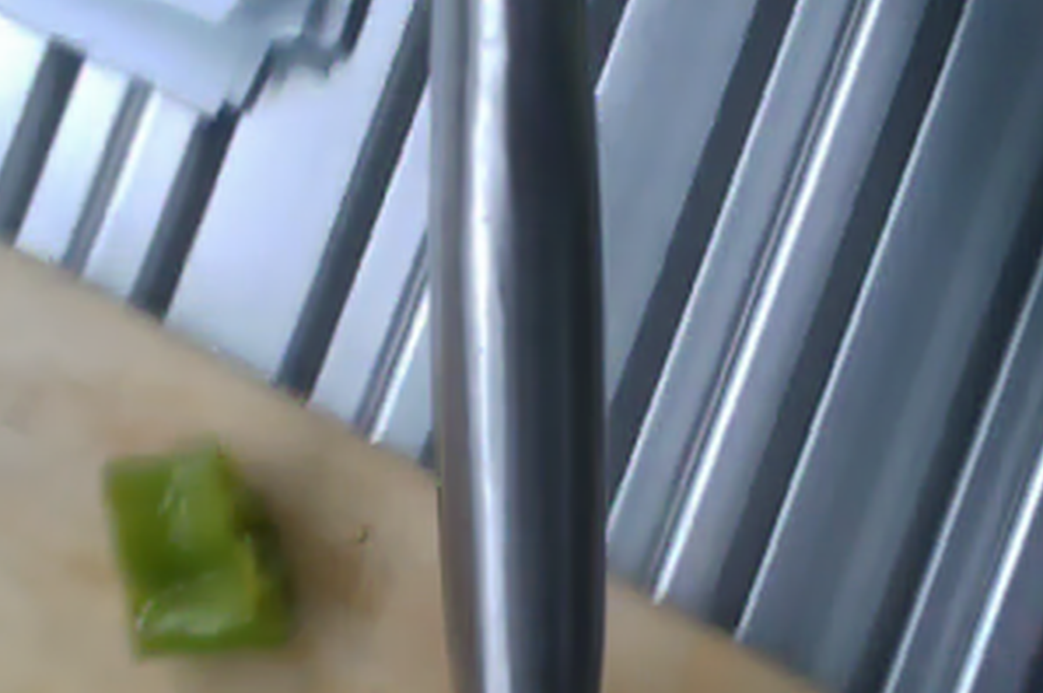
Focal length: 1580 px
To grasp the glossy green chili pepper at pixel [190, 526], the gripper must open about 3.5 cm.
